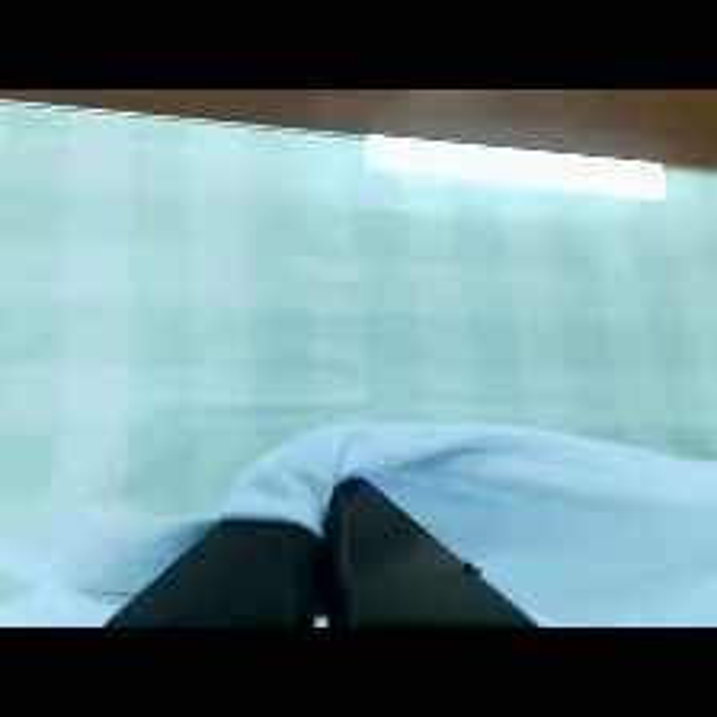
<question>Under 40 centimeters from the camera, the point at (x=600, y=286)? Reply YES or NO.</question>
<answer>NO</answer>
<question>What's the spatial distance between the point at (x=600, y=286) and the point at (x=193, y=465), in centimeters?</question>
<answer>I'd say 34 centimeters.</answer>
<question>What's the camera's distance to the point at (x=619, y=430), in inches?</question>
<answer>22 inches, roughly.</answer>
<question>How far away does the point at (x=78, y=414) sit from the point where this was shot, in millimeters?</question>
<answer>Roughly 451 millimeters.</answer>
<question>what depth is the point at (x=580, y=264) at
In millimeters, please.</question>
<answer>Looks like 590 millimeters.</answer>
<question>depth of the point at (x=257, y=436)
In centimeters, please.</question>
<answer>48 centimeters from the camera.</answer>
